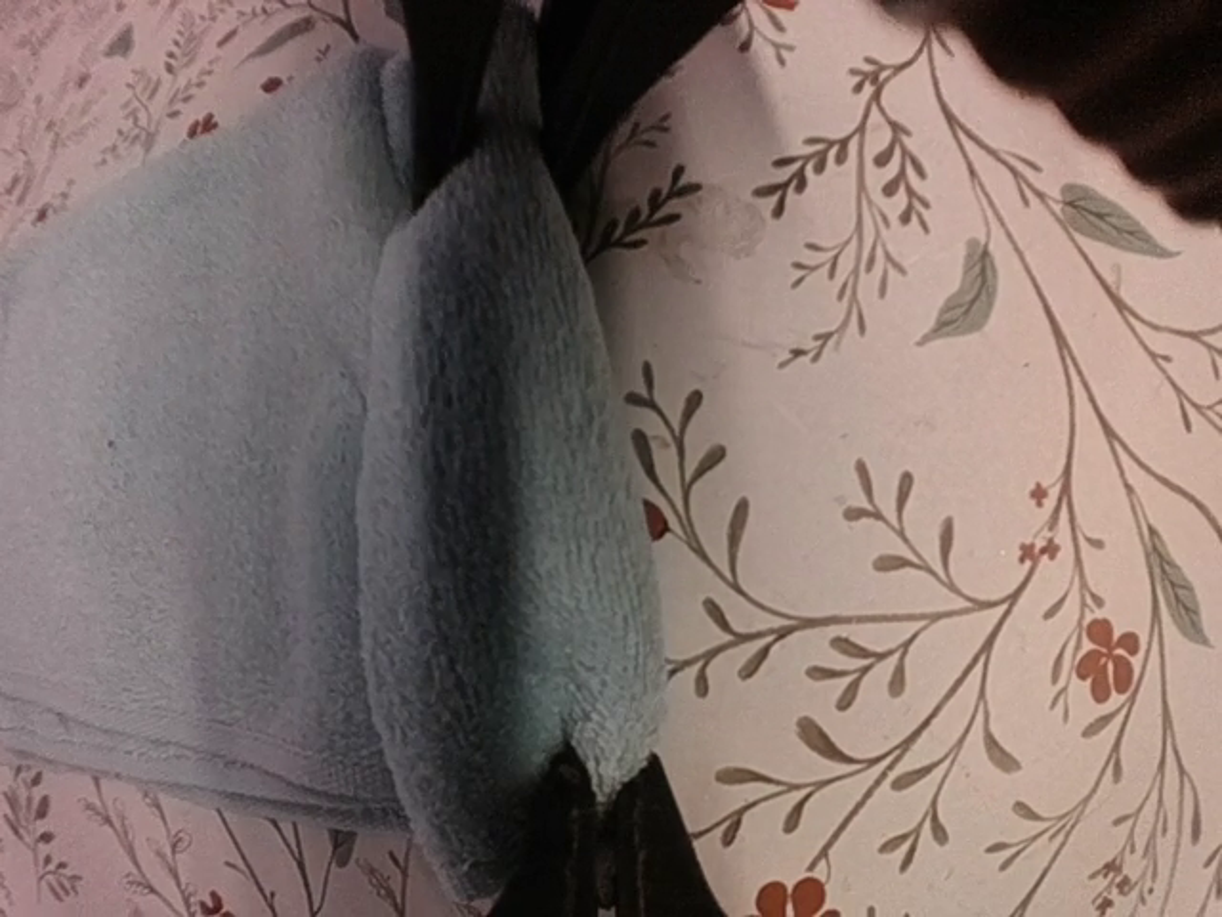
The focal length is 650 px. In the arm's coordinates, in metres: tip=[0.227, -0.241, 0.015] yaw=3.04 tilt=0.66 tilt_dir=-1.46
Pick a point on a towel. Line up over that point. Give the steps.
Towel: pixel (329, 574)
Spot straight below the gripper: (620, 756)
Error right in the picture ≈ -0.055 m
Error up in the picture ≈ 0.032 m
Picture right, in the arm's axes = (cos(yaw), sin(yaw)) = (cos(3.04), sin(3.04)) = (-0.995, 0.101)
Picture up, in the arm's axes = (-sin(yaw), cos(yaw)) = (-0.101, -0.995)
Move = error right · picture right + error up · picture up = -0.055 · (-0.995, 0.101) + 0.032 · (-0.101, -0.995) = (0.051, -0.037) m
Target = tip + move = (0.227, -0.241) + (0.051, -0.037) = (0.278, -0.278) m
Length of the move = √(0.051² + (-0.037)²) = 0.063 m
Lined up to begin with (within 0.02 m)? 0.063 ≥ 0.02, so no
